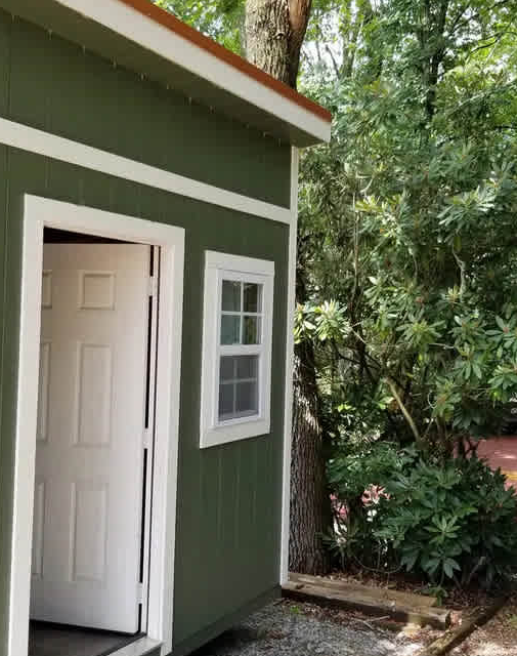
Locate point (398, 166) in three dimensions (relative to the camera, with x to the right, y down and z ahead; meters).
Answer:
(1.12, -1.29, 6.73)

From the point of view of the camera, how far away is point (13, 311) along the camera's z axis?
136 inches

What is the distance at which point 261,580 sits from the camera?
5539 millimetres

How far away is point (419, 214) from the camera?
639 cm

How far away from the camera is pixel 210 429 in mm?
4885

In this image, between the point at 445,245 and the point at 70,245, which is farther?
the point at 445,245

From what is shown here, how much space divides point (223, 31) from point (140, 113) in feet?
32.9

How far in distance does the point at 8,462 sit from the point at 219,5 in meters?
7.59

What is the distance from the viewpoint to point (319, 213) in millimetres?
7287

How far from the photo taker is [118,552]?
4600 millimetres

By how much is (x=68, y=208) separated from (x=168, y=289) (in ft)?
3.23

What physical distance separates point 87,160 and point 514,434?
47.5ft

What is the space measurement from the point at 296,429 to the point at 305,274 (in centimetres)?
135

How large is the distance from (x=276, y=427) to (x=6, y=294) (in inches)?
108

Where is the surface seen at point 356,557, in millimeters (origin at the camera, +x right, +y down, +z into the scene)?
(848, 1977, 7357)

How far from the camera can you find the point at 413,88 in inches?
380

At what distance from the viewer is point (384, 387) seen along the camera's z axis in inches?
285

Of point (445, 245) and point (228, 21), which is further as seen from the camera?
point (228, 21)

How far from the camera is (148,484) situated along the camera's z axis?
456 centimetres

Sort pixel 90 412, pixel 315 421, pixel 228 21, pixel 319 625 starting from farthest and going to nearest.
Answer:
pixel 228 21 > pixel 315 421 > pixel 319 625 > pixel 90 412

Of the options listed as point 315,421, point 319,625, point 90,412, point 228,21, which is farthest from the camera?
point 228,21

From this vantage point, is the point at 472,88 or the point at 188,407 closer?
the point at 188,407

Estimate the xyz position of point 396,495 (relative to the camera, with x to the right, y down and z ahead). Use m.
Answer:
(1.10, 1.33, 6.76)
